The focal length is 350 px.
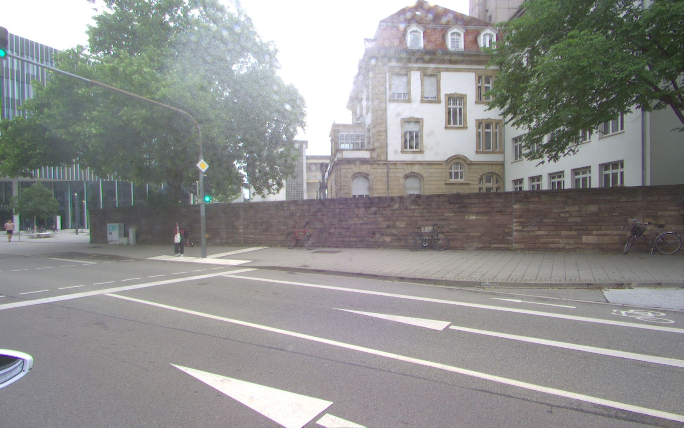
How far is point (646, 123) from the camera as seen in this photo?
18312mm

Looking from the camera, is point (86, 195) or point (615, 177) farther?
point (86, 195)

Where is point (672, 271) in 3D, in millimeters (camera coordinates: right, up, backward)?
(8487, -1261, -8995)

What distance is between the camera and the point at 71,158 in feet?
62.4

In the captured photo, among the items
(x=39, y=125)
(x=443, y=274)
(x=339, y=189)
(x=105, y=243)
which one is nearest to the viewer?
(x=443, y=274)

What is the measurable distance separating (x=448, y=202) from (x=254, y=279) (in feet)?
28.6

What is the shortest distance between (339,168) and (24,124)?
66.6ft

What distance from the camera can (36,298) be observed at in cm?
699

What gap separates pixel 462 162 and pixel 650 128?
14.2 meters

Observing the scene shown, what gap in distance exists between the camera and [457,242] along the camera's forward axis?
14329 mm

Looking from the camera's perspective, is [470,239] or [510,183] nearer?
[470,239]

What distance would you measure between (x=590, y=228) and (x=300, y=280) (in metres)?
10.7

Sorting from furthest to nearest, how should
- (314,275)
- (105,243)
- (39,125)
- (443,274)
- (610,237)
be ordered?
(105,243), (39,125), (610,237), (314,275), (443,274)

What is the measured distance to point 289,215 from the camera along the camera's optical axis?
17.5m

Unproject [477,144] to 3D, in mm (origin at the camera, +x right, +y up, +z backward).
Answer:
(12153, 6543, -31550)

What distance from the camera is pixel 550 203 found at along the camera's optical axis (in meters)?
13.1

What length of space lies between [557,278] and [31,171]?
77.6ft

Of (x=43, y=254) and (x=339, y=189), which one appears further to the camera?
(x=339, y=189)

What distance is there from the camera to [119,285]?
8582 millimetres

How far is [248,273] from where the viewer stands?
10.5 meters

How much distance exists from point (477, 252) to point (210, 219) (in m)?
14.2

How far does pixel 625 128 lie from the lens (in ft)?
64.1

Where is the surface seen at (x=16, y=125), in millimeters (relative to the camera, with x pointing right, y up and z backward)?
(-16086, 4516, -17260)
